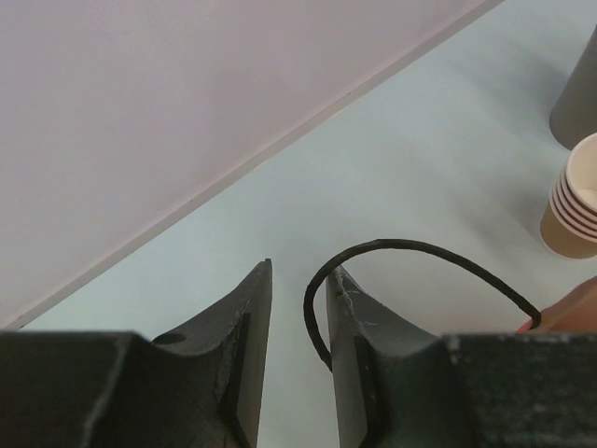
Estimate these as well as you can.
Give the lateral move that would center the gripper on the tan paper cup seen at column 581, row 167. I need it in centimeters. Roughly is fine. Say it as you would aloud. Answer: Twenty-seven centimetres to the right
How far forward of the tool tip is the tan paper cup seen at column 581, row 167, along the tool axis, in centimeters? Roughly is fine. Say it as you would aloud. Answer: Eighteen centimetres
